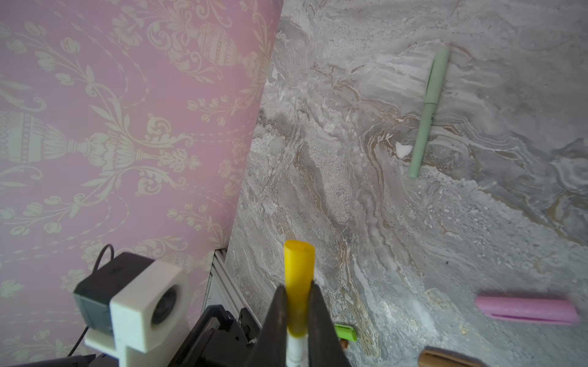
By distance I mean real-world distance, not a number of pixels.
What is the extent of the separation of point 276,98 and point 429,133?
0.336m

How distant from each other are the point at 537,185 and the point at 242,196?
1.675ft

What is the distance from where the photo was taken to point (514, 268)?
0.180 metres

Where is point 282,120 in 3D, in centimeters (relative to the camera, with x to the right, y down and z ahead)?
(-2.8, -12.1, 45.0)

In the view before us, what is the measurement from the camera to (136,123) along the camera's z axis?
441mm

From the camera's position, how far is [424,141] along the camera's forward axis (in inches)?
9.23

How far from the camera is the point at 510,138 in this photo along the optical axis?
0.190m

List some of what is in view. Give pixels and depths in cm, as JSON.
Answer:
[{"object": "sage-green pen", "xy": [426, 116], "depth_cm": 23.3}, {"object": "yellow pen cap", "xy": [299, 269], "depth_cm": 8.3}]

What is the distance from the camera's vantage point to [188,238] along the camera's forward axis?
58.1 centimetres

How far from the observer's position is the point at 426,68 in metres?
0.249

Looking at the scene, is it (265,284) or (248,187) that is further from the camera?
(248,187)

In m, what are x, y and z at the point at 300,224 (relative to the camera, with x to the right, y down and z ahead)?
(0.009, 0.078, 0.379)

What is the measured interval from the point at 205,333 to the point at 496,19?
382 millimetres

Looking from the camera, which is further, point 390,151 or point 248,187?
point 248,187

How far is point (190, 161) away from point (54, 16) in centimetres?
30.8

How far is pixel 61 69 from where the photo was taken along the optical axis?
35.7cm

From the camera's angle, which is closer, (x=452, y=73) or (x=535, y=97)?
(x=535, y=97)

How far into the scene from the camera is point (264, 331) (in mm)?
67
